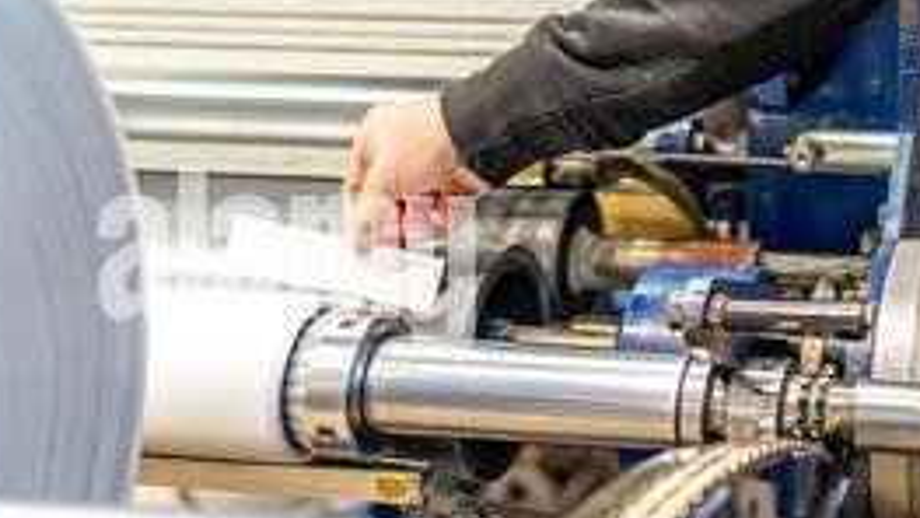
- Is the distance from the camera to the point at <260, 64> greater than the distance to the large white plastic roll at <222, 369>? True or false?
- True.
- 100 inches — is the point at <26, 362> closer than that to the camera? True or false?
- True.
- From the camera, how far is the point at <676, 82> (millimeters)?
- 2733 millimeters.
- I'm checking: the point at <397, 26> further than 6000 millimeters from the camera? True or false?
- False.
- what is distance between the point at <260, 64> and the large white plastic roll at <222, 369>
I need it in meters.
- 0.708 meters.
